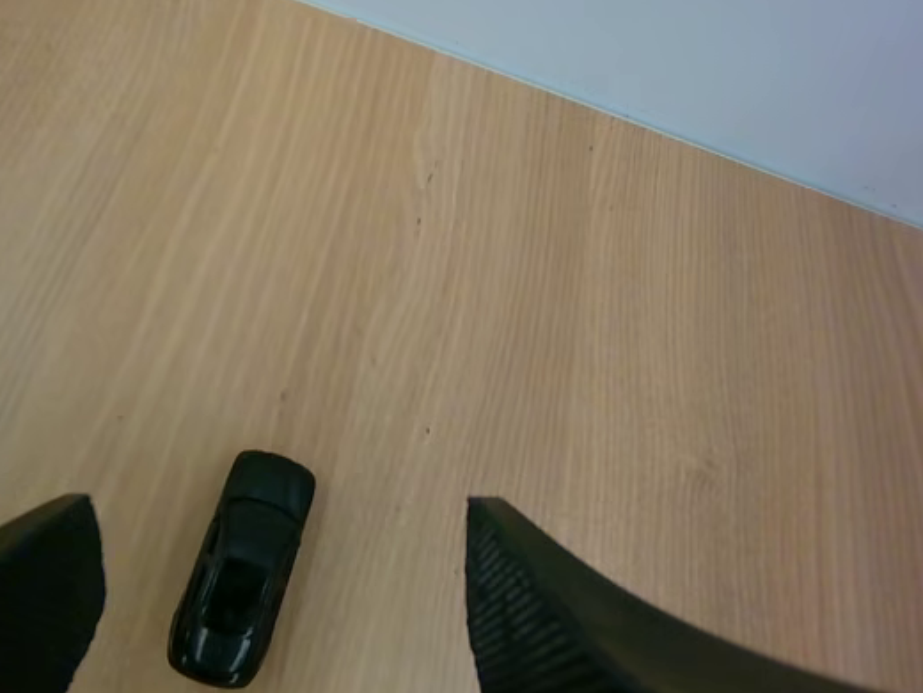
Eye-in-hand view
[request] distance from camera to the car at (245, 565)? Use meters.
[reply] 0.193 meters
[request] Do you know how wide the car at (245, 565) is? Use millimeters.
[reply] 26 millimeters
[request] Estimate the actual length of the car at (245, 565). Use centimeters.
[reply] 6.6 centimeters
